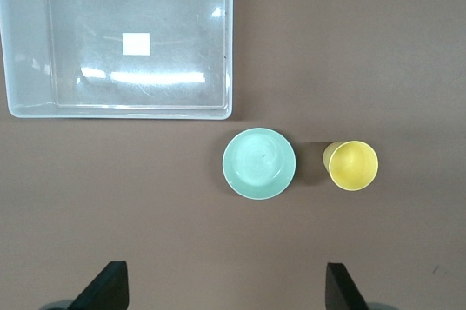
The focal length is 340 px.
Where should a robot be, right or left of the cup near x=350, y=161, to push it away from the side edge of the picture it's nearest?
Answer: right
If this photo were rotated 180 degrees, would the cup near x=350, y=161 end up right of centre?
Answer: no
